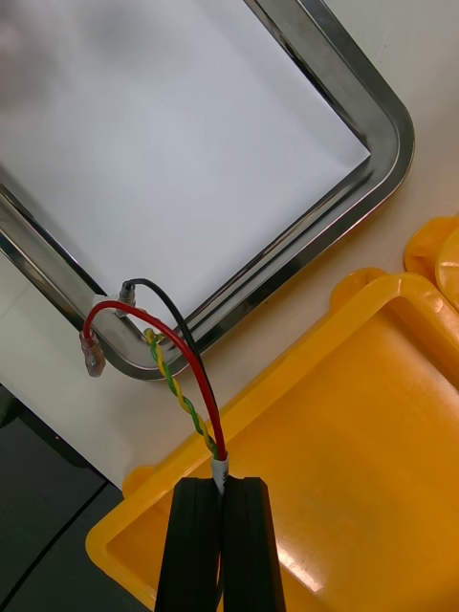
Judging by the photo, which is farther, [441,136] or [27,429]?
[27,429]

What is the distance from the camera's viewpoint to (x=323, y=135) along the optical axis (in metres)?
0.258

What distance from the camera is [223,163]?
26.7 cm

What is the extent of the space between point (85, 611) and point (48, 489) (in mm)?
528

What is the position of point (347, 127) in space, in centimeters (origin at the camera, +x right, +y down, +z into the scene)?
(8.6, -12.1, 25.5)

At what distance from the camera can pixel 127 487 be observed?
33.2 cm

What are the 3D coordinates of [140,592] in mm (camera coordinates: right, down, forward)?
(-62, 218, 284)

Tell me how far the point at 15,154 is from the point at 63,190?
4.3 cm

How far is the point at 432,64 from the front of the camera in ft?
0.802

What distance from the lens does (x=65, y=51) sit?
25.6 cm

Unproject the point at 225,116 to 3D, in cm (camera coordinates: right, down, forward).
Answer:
(0.3, -13.1, 25.9)

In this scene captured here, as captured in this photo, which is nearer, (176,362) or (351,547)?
(176,362)

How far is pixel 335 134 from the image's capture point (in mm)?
257

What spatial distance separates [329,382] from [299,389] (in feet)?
0.080

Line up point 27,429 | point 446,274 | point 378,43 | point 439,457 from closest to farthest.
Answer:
point 446,274 → point 378,43 → point 439,457 → point 27,429

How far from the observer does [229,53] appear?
250 mm

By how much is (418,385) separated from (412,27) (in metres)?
0.251

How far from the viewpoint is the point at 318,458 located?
1.040 ft

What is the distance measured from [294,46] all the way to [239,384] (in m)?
0.245

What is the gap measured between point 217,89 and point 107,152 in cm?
8.9

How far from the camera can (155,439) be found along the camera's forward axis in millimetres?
330

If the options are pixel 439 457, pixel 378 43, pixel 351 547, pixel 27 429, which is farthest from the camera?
pixel 27 429

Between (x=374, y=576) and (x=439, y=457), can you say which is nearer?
(x=439, y=457)
